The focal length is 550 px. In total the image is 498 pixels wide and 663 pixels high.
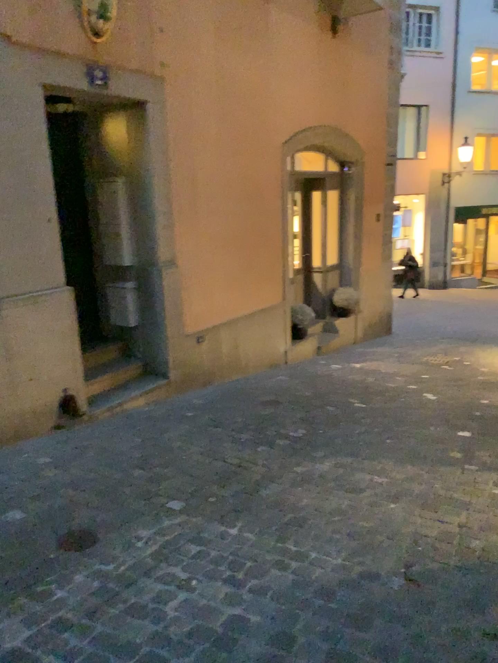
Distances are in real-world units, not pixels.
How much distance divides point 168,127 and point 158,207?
0.70 metres

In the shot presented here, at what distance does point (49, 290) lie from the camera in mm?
3898

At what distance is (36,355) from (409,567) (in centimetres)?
275

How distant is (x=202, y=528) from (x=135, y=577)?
0.49 m

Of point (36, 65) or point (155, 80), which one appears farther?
point (155, 80)

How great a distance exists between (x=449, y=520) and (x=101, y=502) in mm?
1835

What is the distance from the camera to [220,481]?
10.8 ft

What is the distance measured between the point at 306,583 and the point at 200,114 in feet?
13.3

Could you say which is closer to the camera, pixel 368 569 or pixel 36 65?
pixel 368 569

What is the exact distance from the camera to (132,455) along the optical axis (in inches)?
142

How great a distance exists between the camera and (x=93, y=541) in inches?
102

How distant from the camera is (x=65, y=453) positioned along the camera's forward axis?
11.8 ft

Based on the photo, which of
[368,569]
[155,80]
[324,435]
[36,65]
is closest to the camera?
[368,569]

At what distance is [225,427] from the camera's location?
4.27 meters

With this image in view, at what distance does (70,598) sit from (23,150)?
109 inches

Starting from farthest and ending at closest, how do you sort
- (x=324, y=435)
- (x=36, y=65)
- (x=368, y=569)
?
1. (x=324, y=435)
2. (x=36, y=65)
3. (x=368, y=569)

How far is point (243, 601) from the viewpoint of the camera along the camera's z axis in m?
2.15

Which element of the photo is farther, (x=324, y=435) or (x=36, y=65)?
(x=324, y=435)

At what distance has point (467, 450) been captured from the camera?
388 centimetres

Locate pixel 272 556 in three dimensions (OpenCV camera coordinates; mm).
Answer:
(110, 1053, 2477)

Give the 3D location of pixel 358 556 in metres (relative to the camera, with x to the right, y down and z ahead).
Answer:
(0.50, 1.05, 2.48)

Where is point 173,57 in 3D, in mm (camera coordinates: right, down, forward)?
(-631, -2277, 4664)

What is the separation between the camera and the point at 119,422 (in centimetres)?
424
